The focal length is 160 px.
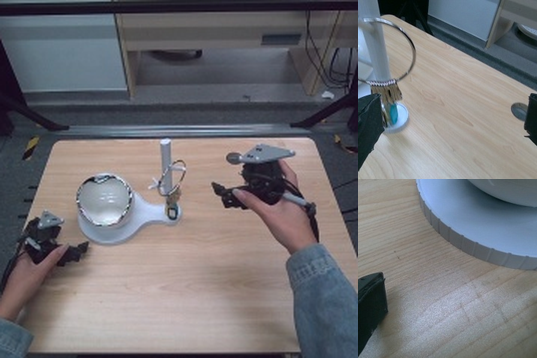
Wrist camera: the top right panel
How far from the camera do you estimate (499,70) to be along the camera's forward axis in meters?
1.439

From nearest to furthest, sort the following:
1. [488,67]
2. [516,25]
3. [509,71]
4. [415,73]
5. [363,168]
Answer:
[363,168] → [415,73] → [488,67] → [509,71] → [516,25]

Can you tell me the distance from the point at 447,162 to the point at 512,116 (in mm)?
170

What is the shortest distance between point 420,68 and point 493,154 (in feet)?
0.839

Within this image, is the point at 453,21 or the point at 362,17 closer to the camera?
the point at 362,17

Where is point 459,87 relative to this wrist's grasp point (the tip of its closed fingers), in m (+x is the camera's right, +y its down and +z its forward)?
(0.023, -0.011, 0.266)

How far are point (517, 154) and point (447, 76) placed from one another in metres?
0.220

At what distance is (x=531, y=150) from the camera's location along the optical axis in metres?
0.296

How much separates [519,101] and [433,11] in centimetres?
167.3

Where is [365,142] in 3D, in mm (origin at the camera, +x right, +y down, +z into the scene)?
(-37, 24, 71)

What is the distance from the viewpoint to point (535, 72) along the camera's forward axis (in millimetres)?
1437

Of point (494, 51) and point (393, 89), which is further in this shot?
point (494, 51)

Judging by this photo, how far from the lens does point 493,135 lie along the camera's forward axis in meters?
0.307

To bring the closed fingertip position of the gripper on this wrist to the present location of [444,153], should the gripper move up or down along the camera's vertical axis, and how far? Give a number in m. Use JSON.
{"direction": "down", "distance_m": 0.102}

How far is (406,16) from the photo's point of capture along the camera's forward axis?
1.577 metres

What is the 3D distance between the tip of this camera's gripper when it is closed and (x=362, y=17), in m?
0.115

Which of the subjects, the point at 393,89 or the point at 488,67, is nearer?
the point at 393,89

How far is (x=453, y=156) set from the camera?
271 millimetres

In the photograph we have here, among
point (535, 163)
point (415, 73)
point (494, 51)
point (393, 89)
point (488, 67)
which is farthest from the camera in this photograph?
point (494, 51)

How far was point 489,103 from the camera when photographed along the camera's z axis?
35.9 cm

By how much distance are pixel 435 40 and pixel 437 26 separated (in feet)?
4.628

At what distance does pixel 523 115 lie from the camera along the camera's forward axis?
35.4cm

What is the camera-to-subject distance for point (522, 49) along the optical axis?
5.470 ft

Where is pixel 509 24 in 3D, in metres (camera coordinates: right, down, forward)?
(0.676, -0.711, 1.790)

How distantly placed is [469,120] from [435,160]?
0.103 meters

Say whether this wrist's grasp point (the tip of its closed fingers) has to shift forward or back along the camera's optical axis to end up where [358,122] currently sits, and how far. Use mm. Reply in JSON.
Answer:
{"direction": "back", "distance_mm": 48}

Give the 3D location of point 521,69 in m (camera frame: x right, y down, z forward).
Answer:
(0.644, -0.172, 1.439)
